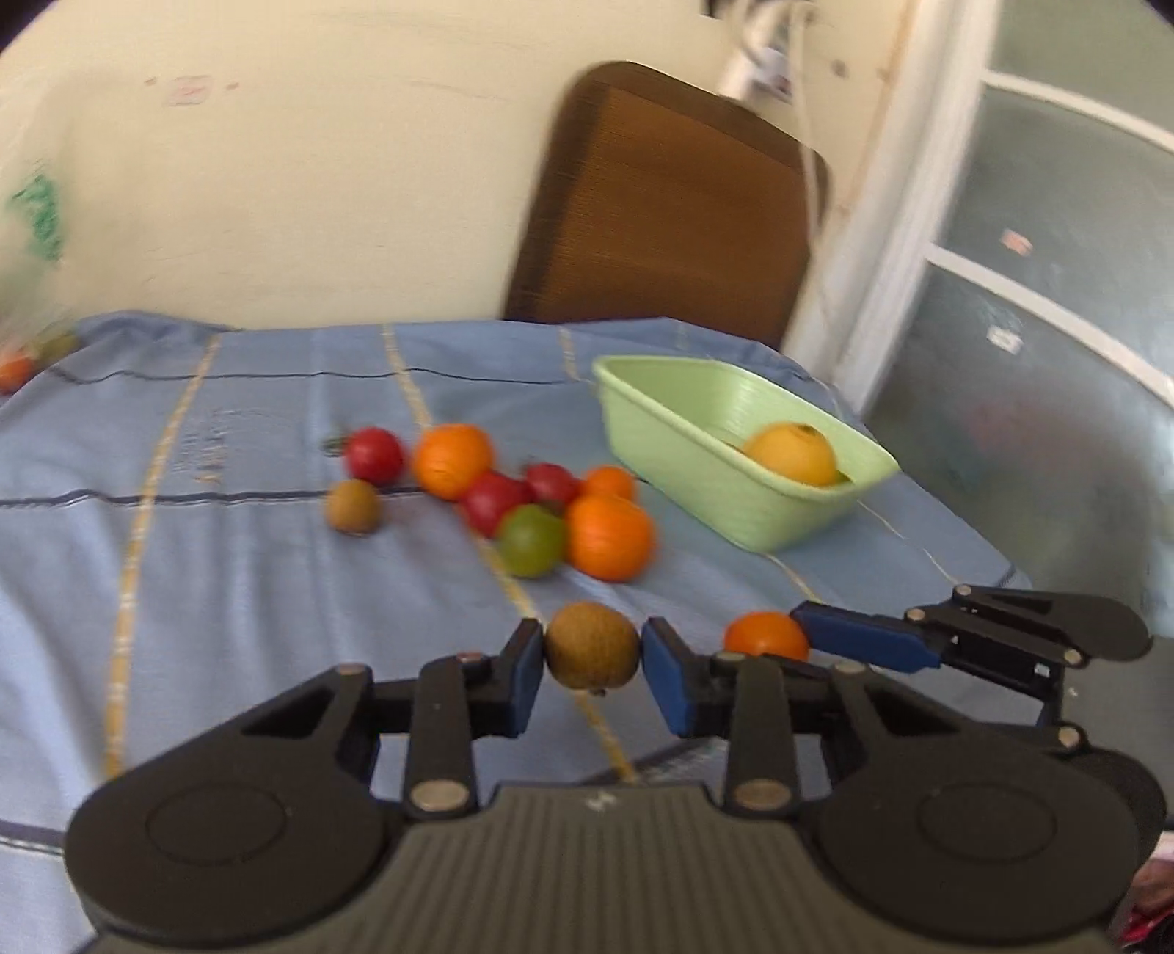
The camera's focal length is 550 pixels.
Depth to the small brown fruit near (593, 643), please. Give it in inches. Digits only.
5.4
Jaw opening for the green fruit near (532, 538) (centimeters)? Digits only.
2.9
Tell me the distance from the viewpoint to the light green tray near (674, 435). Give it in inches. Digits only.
11.4
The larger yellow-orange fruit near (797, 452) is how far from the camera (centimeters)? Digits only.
28.8
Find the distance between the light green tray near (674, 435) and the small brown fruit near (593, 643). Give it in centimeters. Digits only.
17.3
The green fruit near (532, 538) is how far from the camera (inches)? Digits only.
8.5
